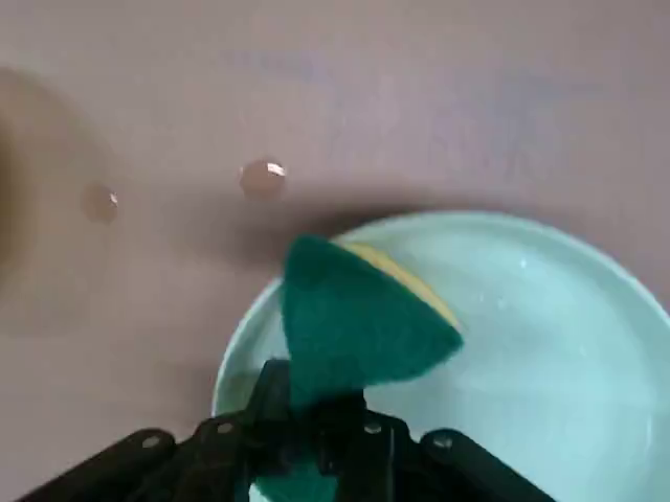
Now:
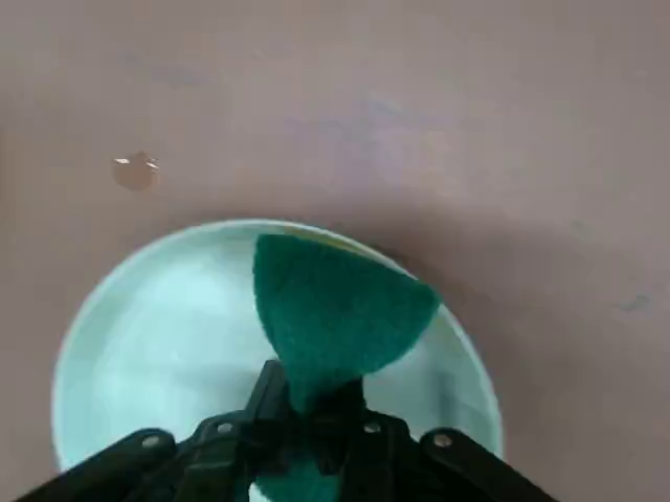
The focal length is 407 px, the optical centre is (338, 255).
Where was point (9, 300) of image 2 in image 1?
[138, 332]
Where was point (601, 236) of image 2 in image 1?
out of view
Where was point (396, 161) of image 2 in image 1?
[556, 137]
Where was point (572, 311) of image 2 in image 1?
out of view
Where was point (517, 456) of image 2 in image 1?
out of view
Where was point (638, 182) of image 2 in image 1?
out of view
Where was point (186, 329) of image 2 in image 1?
hidden
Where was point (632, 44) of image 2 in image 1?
out of view
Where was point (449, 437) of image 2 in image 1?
on the gripper
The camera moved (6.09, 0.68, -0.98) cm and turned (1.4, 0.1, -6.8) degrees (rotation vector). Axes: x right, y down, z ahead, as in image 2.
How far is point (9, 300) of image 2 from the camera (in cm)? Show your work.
Match in image 1: (138, 332)
Lens distortion: small
Without the rotation = (138, 332) rotated by (-1.4, -0.1, 6.8) degrees = (128, 318)
Disparity in x = 128 - 9 = 119 px
Pixels from centre = 128 - 338 = -210 px
Depth = (focal length * move right - pixels from centre * move ahead) / disparity = (407 * 6.09 - (-210) * (-0.98)) / 119 = (2478.63 - 205.8) / 119 = 2272.83 / 119 = 19.1 cm
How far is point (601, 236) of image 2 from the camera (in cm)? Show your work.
Match in image 1: out of view, so can't triangulate
Depth ≈ 15.1 cm
